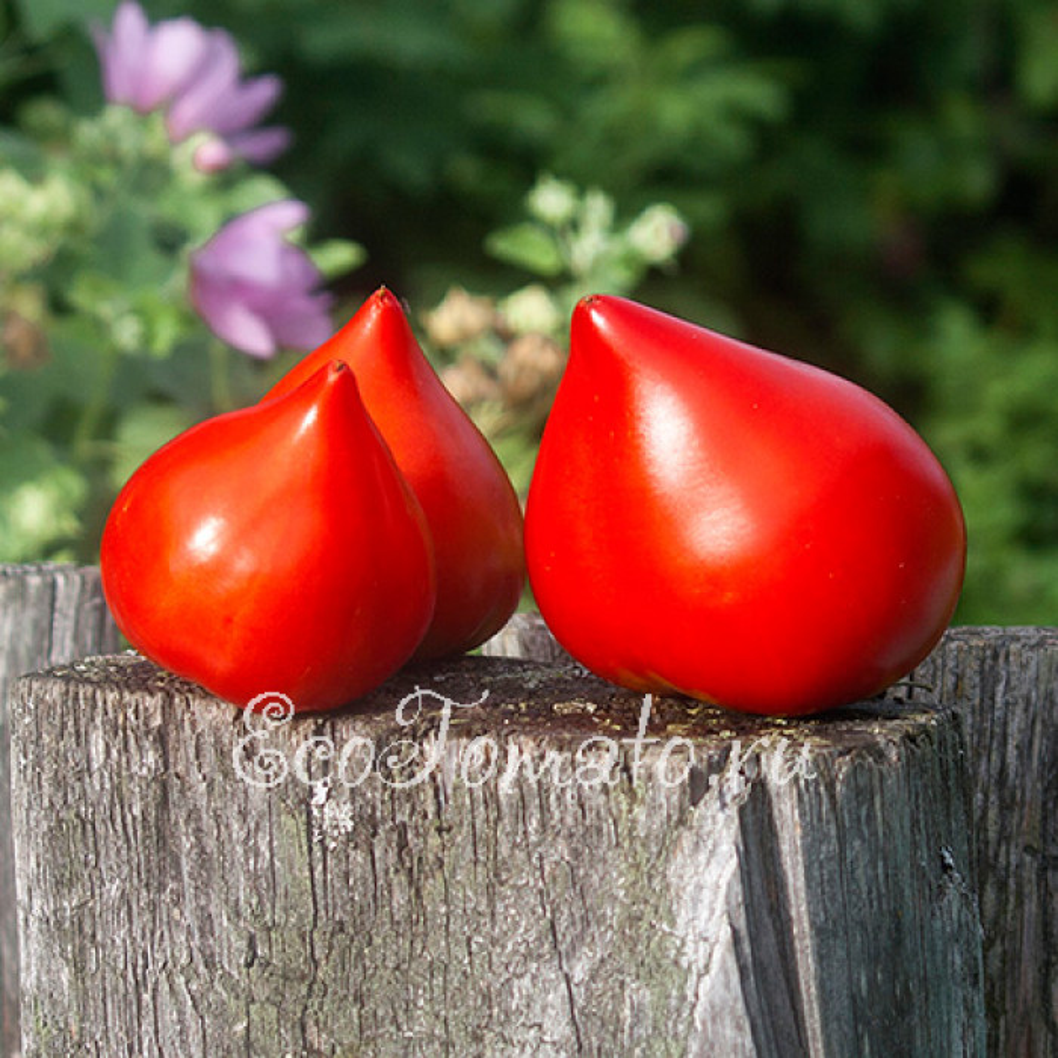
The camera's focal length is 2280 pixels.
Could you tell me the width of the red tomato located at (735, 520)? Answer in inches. 3.1 inches
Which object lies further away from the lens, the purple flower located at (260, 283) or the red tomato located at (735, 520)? the purple flower
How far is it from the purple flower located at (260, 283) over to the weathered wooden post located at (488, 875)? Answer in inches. 11.7 inches
